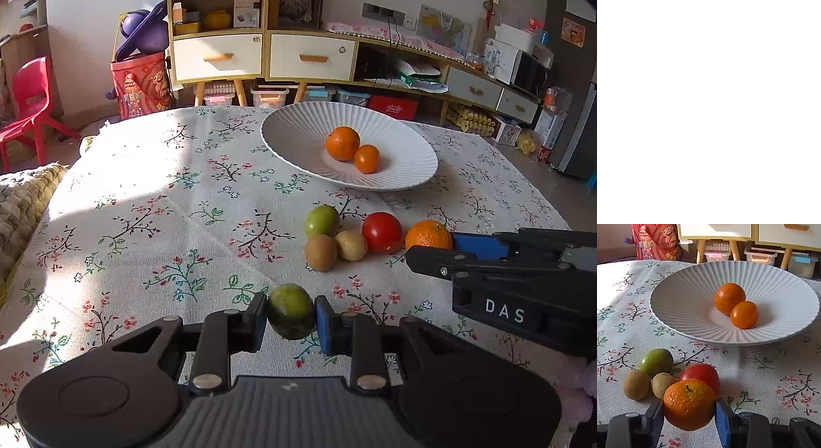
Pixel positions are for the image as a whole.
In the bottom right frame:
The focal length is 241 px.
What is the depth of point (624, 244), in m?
1.546
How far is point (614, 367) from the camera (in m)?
0.254
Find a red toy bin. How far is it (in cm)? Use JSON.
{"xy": [655, 234], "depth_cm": 117.3}
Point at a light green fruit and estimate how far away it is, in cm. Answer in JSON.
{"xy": [655, 360], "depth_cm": 23.1}
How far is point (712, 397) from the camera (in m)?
0.132
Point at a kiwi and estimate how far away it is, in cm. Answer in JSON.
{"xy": [637, 384], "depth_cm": 21.5}
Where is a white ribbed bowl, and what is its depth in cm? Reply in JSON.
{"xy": [787, 290], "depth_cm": 30.6}
